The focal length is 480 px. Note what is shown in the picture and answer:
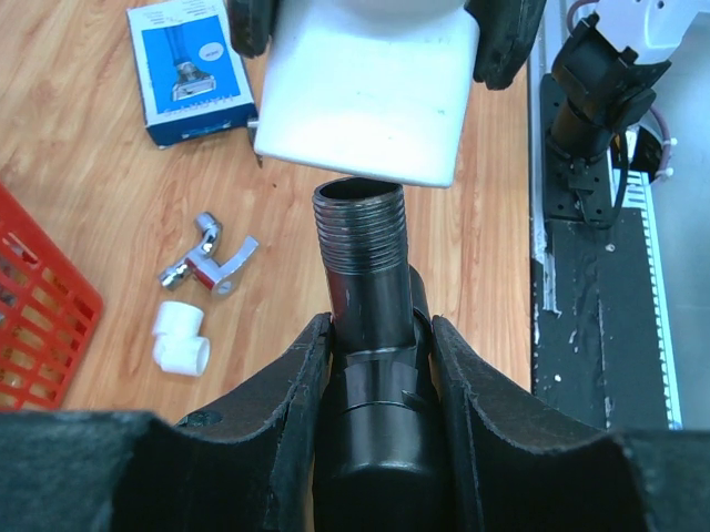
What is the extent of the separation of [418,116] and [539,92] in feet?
1.826

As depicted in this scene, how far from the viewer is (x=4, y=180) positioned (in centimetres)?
52.6

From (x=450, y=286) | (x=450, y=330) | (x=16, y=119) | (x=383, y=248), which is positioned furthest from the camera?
(x=16, y=119)

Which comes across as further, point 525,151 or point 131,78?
point 131,78

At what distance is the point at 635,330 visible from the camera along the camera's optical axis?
1.416 feet

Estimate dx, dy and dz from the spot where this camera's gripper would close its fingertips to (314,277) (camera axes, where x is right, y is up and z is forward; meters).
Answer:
(-0.047, 0.008, 0.320)

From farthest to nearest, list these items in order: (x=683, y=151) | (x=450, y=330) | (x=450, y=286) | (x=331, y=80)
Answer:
1. (x=683, y=151)
2. (x=450, y=286)
3. (x=450, y=330)
4. (x=331, y=80)

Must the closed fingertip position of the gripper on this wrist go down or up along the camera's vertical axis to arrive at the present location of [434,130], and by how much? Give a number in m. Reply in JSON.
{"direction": "up", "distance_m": 0.041}

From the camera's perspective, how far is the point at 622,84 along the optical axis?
390 millimetres

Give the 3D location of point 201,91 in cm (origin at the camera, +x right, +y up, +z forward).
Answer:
(-16.6, 19.0, 53.3)

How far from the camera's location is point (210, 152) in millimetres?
534

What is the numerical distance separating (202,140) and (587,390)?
0.469m

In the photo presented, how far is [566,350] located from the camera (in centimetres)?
42.8

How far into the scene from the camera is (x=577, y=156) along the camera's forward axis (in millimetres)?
500

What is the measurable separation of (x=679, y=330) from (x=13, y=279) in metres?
0.547

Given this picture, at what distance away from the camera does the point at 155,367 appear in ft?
1.433

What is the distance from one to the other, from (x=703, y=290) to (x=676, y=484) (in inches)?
20.73

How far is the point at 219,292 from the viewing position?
0.448 meters

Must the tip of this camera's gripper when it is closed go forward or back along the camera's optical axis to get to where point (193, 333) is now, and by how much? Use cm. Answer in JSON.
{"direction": "forward", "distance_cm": 27.4}

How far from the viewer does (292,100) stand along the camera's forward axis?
0.077 metres

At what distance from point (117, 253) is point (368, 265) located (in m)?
0.448

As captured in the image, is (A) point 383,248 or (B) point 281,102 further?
(A) point 383,248

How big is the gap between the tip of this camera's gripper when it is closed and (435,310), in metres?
0.311

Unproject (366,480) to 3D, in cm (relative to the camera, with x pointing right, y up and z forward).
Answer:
(0.2, -3.9, 8.6)

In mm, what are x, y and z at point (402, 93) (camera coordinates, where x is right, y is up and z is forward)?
(8, 27, 76)

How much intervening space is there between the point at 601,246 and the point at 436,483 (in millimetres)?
453

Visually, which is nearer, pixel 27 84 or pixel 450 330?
pixel 450 330
